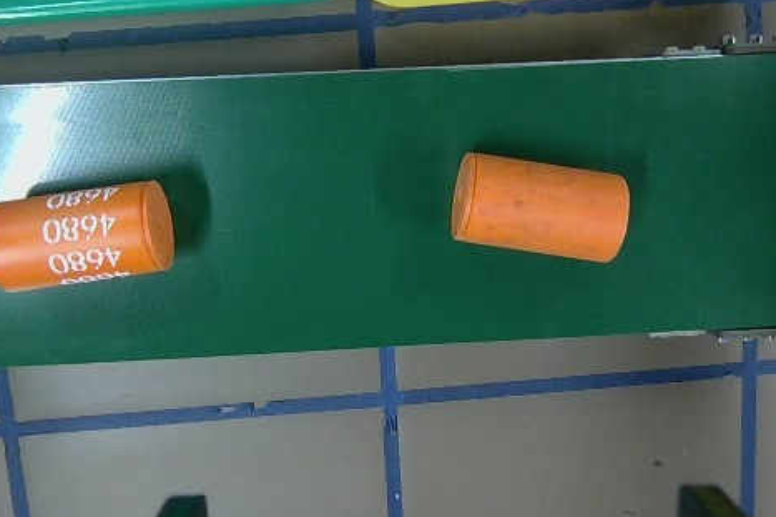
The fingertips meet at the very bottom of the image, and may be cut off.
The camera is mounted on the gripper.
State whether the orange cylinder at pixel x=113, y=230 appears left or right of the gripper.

left

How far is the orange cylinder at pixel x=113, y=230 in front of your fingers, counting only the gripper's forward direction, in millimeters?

Around 223 millimeters to go.

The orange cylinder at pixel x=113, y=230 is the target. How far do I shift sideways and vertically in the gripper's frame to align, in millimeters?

Move the gripper 143 millimeters left and 33 millimeters up.

